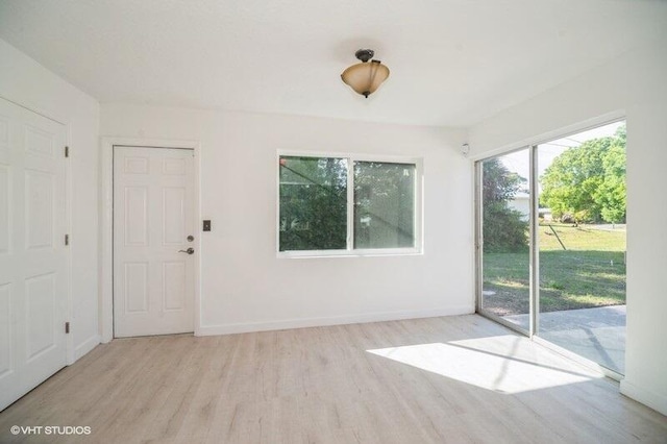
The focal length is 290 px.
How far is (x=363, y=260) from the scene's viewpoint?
12.0ft

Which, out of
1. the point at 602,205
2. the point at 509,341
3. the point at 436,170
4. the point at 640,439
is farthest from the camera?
the point at 436,170

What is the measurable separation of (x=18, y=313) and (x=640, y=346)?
4523 millimetres

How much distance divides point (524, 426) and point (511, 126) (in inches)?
112

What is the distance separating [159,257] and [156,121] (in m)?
1.49

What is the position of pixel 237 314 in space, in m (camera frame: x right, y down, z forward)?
(-1.10, 1.05, 3.30)

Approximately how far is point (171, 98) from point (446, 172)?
3368mm

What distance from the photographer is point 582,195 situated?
2.63 m

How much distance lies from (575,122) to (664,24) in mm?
775

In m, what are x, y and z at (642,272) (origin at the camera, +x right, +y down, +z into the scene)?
(2.22, 0.36, 2.08)

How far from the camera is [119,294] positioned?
3137 millimetres

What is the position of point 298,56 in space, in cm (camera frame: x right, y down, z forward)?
(-26, -125, 219)

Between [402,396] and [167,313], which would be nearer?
[402,396]

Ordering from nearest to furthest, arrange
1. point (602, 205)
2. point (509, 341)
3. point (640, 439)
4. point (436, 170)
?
point (640, 439) → point (602, 205) → point (509, 341) → point (436, 170)

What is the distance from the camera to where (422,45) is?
6.75ft

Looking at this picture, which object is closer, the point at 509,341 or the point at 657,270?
the point at 657,270

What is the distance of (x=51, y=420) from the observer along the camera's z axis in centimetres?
188

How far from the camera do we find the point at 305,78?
2.52 m

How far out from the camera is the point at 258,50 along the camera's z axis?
2.10m

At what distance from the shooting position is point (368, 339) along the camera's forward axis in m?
3.14

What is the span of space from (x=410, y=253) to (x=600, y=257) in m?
1.88

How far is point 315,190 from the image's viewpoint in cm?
362
